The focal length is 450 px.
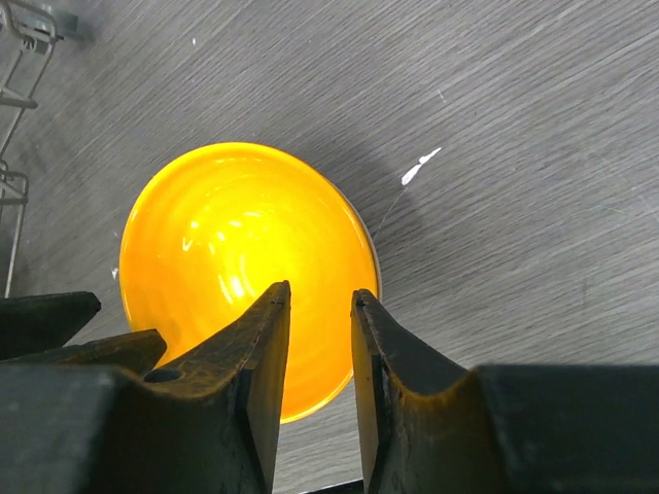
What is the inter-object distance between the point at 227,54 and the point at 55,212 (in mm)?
193

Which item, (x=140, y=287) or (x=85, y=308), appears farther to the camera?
(x=85, y=308)

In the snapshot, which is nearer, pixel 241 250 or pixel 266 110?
pixel 241 250

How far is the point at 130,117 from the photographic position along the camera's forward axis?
30.7cm

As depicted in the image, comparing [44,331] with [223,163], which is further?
[44,331]

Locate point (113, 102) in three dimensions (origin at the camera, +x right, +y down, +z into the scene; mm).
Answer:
(-152, -102, 311)

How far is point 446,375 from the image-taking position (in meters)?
0.078

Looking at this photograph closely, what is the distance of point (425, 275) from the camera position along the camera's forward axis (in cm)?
24.1

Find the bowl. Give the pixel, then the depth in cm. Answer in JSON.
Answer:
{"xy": [229, 247], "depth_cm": 22.5}

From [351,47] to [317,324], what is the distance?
0.150m

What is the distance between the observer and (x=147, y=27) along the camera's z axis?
29.3 centimetres

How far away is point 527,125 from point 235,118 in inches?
6.57

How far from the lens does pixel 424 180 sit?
236mm

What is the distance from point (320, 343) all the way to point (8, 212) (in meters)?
0.320

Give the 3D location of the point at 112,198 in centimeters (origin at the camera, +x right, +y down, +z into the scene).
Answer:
(-15.7, -3.5, 32.1)

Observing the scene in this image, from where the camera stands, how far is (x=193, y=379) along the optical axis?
7.4cm

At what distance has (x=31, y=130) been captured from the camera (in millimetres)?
346

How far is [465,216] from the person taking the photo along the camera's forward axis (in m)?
0.230
